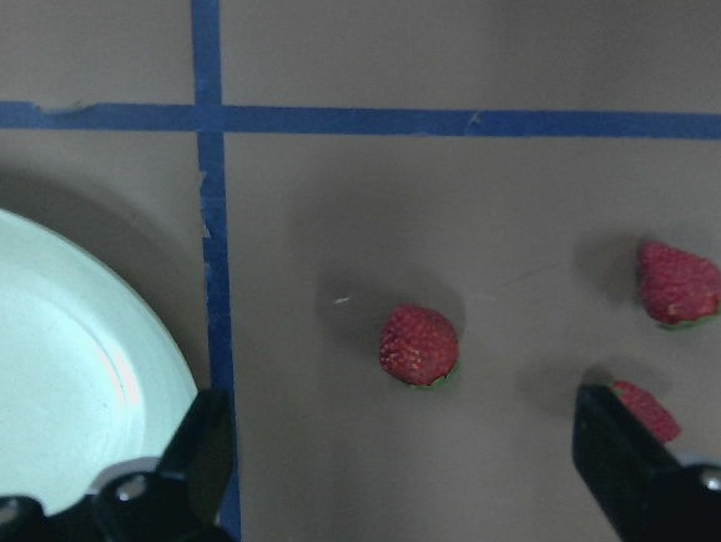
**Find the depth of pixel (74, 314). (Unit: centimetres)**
22.4 centimetres.

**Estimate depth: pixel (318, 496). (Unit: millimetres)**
272 millimetres.

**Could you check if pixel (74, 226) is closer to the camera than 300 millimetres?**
Yes.

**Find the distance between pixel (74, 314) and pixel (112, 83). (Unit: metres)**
0.088 metres.

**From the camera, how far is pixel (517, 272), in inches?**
9.5 inches.

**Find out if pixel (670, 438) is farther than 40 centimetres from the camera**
No.

